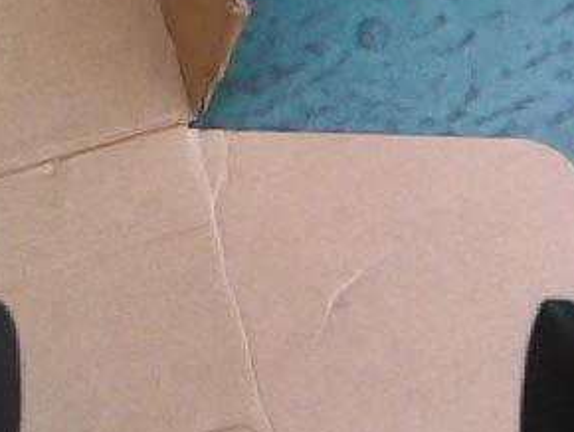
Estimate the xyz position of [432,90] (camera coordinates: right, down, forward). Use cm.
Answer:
(4.0, -3.5, 26.8)

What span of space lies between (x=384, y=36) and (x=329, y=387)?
0.096 meters

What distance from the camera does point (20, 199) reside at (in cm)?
26.6

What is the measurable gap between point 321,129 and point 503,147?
50 mm

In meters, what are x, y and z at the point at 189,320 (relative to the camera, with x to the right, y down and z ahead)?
(-0.026, 0.028, 0.267)

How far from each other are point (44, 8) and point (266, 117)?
0.069m

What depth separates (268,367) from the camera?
0.876 feet

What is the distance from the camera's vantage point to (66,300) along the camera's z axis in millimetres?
266

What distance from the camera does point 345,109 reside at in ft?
0.880

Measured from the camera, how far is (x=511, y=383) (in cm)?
26.8

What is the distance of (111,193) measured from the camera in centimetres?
26.7

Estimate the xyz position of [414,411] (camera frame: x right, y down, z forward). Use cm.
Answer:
(3.4, 5.1, 26.7)

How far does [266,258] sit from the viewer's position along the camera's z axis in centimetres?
26.7

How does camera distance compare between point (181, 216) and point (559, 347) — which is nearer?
point (559, 347)

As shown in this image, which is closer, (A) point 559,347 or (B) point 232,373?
(A) point 559,347

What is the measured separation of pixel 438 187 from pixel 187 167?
0.226 ft

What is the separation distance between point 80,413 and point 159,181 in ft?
0.212

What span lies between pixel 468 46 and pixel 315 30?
4.2 cm

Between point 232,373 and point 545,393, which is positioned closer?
point 545,393

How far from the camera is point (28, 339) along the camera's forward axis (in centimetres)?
26.6

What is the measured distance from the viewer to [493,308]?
268mm
